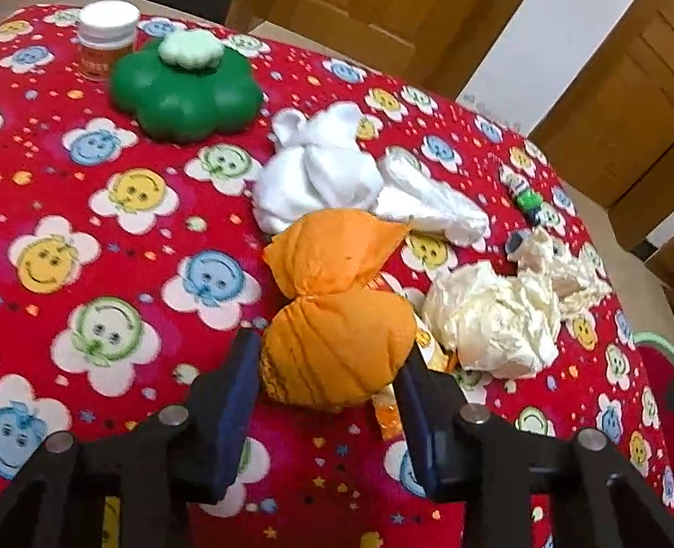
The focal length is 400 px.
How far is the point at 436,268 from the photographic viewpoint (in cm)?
22.0

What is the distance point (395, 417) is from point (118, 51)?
247 millimetres

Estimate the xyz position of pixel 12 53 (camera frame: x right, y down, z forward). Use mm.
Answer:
(-229, -147, 177)

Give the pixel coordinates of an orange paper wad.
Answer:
(335, 327)

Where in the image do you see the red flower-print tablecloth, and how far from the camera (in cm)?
(10,262), 12.5 cm

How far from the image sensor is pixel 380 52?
1.523 m

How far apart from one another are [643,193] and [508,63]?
3.859 feet

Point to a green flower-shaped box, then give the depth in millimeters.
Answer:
(186, 93), 188 millimeters

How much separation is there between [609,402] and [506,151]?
25.4 centimetres

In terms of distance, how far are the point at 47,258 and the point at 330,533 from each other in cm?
15.4

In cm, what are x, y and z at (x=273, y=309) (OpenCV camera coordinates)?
(-2.7, 1.5, 16.9)

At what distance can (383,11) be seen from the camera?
137.6 centimetres

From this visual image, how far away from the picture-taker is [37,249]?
13.4 cm

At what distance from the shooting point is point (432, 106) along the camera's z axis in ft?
1.106

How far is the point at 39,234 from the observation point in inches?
5.41

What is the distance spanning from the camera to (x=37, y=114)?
16.5cm

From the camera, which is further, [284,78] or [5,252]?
[284,78]

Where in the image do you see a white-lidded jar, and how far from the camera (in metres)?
(108, 35), 0.175 metres

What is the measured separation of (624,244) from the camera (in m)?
1.776

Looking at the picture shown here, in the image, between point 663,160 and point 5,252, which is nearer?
point 5,252

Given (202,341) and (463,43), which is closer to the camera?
(202,341)
